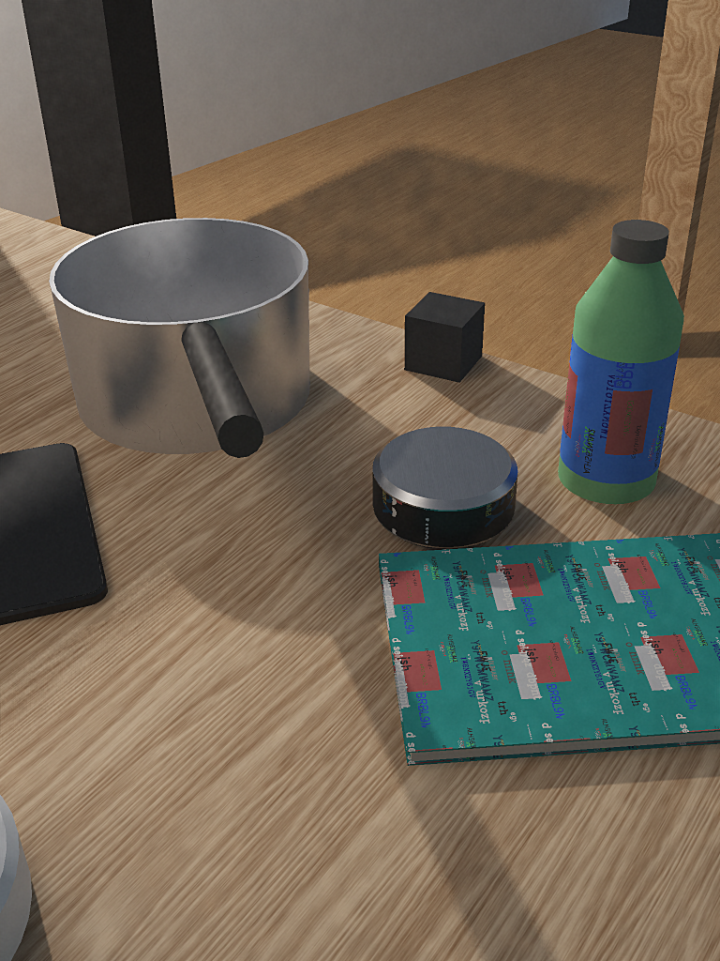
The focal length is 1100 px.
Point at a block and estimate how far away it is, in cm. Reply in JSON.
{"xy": [443, 336], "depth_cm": 77.5}
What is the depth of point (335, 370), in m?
0.807
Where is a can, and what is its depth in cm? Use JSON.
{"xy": [444, 487], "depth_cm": 62.3}
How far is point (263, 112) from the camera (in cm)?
371.0
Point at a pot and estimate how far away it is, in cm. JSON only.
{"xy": [150, 360], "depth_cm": 67.7}
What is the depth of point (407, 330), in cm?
78.6
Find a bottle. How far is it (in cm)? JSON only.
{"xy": [622, 371], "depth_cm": 61.5}
